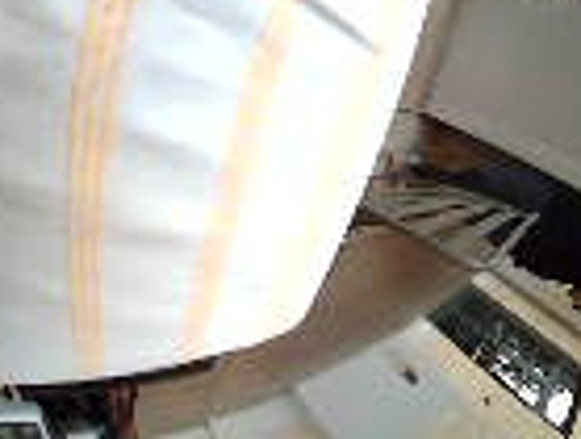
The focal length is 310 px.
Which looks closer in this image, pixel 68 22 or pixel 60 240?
pixel 68 22

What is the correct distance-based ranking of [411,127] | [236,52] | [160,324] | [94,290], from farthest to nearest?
[411,127], [160,324], [94,290], [236,52]

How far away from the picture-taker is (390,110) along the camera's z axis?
0.180 m

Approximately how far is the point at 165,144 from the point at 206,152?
0.062 feet

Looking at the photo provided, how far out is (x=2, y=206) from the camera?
0.092 meters

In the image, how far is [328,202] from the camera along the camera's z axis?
0.196 meters

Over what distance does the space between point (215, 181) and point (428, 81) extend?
1.667 m

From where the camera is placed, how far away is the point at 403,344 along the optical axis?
4333 mm

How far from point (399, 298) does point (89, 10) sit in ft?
11.156

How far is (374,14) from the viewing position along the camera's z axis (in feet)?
0.426

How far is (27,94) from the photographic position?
7.4cm

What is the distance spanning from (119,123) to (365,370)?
14.681 ft

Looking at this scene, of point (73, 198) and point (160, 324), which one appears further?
point (160, 324)

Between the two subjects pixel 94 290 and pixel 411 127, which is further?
pixel 411 127

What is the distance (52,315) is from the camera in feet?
0.449

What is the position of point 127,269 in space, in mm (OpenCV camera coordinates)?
(-75, 28, 143)

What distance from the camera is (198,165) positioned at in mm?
128

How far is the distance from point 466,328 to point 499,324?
582 mm

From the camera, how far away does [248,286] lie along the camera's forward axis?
0.668ft

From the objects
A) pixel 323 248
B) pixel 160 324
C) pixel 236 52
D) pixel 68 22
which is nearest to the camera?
pixel 68 22

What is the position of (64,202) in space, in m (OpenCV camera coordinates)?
(-0.085, 0.000, 0.106)

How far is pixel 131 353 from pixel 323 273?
0.467ft

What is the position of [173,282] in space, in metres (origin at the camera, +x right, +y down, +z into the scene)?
(-0.060, 0.035, 0.164)
